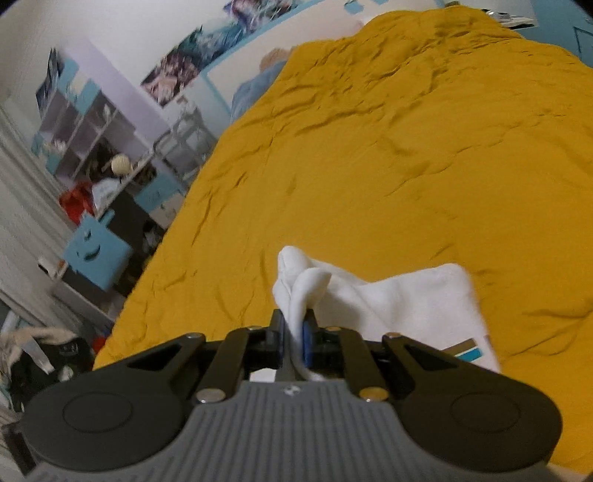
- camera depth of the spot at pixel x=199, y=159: 173 cm
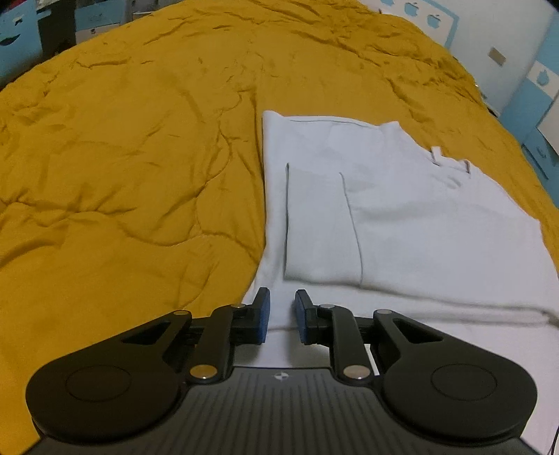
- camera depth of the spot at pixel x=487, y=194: 31 cm
